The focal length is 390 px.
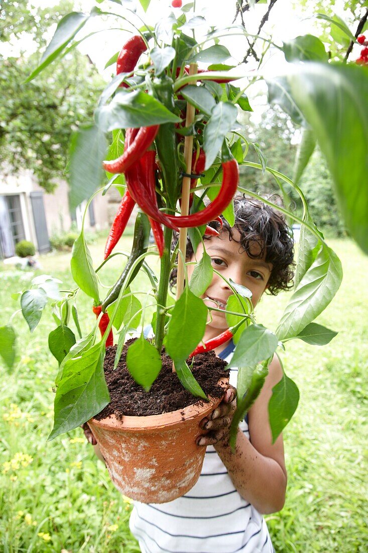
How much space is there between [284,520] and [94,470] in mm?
821

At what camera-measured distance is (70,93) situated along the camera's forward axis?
4453 millimetres

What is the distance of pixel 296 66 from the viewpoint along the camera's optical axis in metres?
0.27

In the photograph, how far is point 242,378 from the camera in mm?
532

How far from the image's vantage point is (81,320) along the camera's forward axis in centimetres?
315

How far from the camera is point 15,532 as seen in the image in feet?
4.32

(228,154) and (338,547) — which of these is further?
(338,547)

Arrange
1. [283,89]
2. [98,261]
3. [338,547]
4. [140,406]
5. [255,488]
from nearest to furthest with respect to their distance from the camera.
[283,89], [140,406], [255,488], [338,547], [98,261]

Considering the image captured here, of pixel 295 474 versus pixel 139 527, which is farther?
pixel 295 474

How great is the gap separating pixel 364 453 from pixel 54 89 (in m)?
4.41

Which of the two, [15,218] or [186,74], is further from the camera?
[15,218]

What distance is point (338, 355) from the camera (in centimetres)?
286

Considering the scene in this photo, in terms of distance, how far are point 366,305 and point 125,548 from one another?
125 inches

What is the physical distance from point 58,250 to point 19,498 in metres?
7.17

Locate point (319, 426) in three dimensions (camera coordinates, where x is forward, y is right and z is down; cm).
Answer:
(217, 75, 83)

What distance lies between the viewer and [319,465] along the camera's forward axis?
1884 mm

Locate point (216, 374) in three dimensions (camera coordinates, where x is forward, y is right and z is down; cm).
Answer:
(64, 5, 16)

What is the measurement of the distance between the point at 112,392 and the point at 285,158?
11.0m

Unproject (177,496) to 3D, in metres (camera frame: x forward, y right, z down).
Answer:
(0.65, -0.01, 0.37)

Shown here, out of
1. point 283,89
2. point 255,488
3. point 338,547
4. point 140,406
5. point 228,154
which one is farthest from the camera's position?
point 338,547

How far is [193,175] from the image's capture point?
0.46 m

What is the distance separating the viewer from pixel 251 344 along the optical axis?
1.37ft

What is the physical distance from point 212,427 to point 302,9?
0.73 meters
